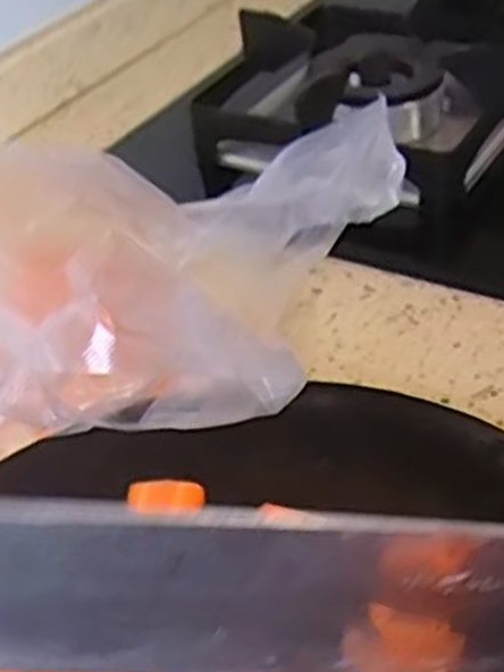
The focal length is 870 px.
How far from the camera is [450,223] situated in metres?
0.594

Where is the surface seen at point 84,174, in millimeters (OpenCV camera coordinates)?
(-68, -65, 384)

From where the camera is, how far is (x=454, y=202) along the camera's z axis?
58.4cm

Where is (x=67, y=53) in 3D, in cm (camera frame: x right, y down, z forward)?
(-15.3, -23.4, 80.8)

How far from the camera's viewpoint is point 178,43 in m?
0.891

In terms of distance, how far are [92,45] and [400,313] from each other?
45.9cm

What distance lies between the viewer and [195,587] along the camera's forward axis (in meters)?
0.192

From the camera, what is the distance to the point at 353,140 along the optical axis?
1.462 feet

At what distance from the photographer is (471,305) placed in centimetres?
51.7

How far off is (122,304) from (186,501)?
81mm

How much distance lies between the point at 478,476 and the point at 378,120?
18.5 centimetres

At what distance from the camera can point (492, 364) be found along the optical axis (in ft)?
1.545

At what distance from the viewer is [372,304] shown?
52.8 centimetres

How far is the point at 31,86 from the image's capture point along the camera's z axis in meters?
0.770

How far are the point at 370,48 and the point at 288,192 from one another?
1.128 feet

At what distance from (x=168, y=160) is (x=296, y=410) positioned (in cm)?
41.5

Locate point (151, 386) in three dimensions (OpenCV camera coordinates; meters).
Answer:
(-0.041, 0.022, 0.366)
